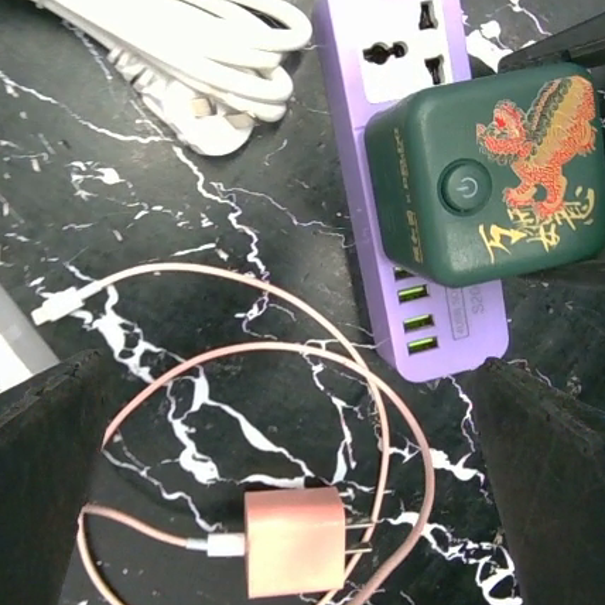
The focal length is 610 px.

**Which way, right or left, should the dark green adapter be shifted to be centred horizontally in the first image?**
left

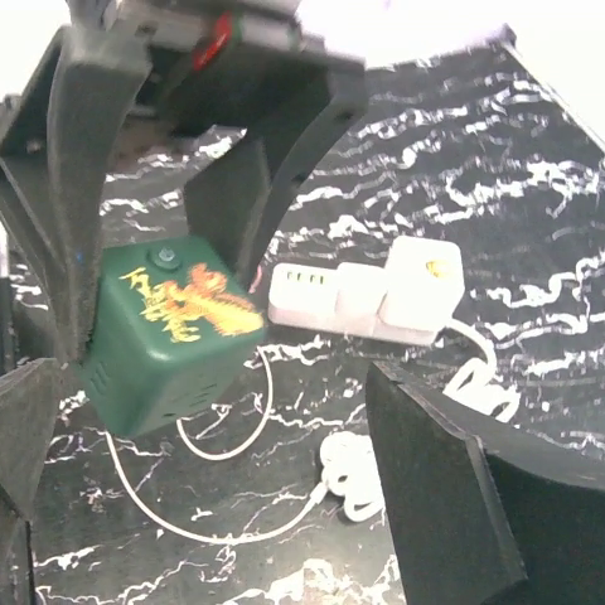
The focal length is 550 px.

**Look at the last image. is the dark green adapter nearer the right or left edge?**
left

